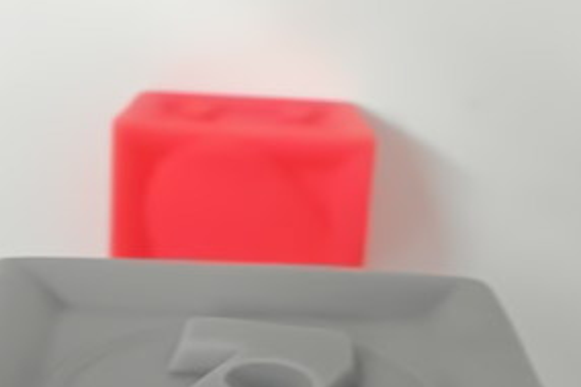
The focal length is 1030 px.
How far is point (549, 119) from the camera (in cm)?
26.0
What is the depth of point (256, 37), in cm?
25.3
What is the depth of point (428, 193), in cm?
26.5
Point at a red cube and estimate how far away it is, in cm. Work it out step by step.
Position in the image: (254, 179)
Endpoints: (113, 173), (368, 183)
Size in pixels = √((368 - 113)² + (183 - 173)²) = 255 px
True size ≈ 5.3 cm
Depth = focal length · true size / size in pixels = 1030 · 5.3 / 255 = 21.4 cm
